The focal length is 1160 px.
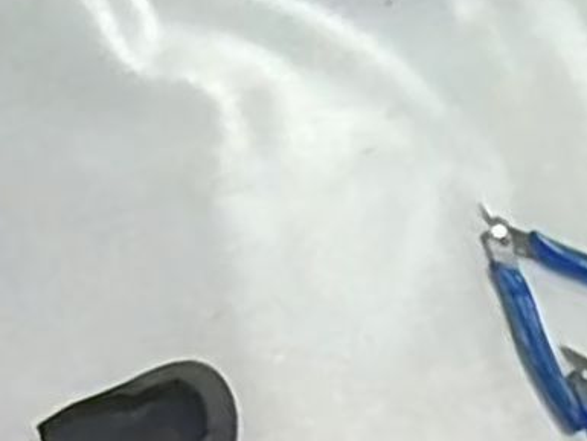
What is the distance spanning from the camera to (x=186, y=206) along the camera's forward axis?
1.923 feet

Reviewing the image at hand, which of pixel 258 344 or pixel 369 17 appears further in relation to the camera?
pixel 369 17

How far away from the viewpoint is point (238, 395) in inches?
21.50

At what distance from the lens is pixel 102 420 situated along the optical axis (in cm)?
51.9

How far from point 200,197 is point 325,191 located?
0.06m

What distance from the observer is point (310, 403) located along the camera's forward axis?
0.55 m

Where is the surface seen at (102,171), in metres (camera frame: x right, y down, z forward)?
(-0.096, -0.024, 0.591)

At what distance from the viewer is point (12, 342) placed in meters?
0.55

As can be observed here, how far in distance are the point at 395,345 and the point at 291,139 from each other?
0.396 feet

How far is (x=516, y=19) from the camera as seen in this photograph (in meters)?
0.65

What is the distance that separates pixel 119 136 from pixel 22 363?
12.7cm

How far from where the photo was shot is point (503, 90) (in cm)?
63.7

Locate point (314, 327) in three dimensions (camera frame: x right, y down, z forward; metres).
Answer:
(0.010, 0.052, 0.564)

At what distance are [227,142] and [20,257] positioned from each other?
118 millimetres

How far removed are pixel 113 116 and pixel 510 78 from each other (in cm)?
21.7

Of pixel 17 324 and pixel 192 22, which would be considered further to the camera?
pixel 192 22

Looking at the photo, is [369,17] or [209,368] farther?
[369,17]

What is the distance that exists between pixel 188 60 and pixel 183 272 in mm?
117

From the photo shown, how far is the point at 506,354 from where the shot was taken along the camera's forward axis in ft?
1.83

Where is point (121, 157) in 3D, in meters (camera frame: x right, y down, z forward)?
(-0.087, -0.032, 0.595)

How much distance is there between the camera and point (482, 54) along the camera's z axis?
645 millimetres
